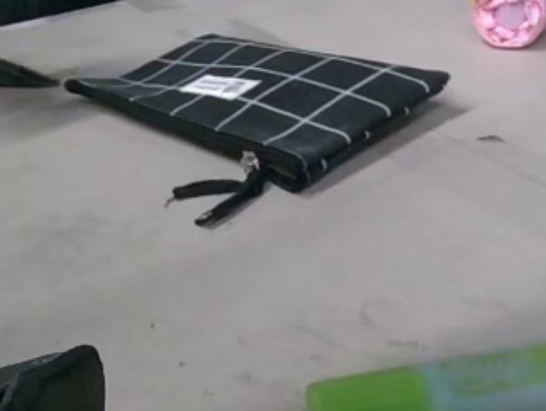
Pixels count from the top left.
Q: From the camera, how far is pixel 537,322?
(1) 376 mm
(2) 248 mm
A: 2
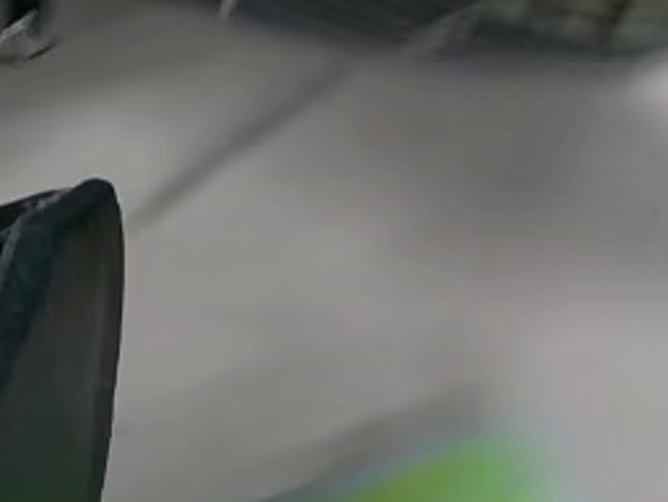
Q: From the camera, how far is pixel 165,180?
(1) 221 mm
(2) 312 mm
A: 1
